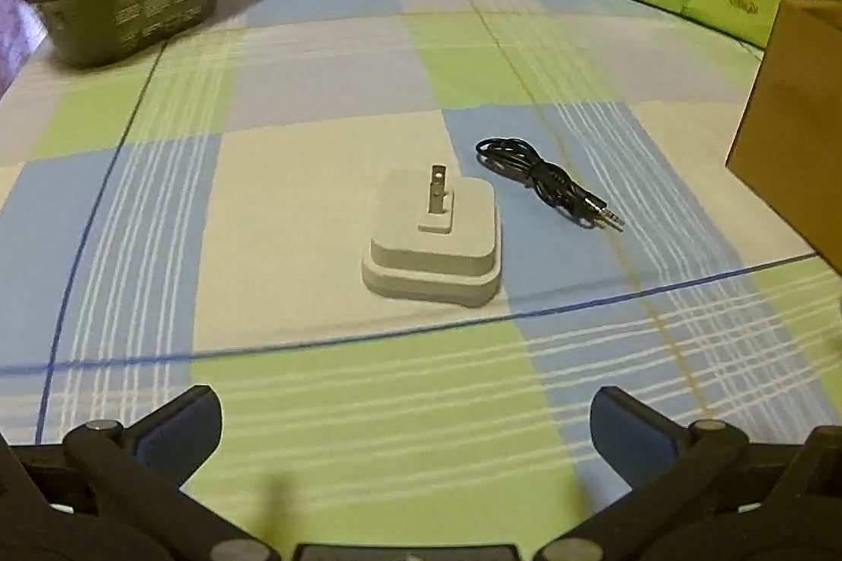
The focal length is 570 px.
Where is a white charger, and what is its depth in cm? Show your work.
Location: (434, 243)
Edge pixels: (427, 299), (444, 166)
Size in the image = √((444 - 427)² + (299 - 166)²) = 134 px
Physical size ≈ 6.0 cm
Depth = focal length × physical size / size in the image = 570 × 6.0 / 134 = 25.5 cm
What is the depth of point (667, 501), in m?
0.07
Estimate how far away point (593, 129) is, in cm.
37.2
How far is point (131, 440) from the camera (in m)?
0.10
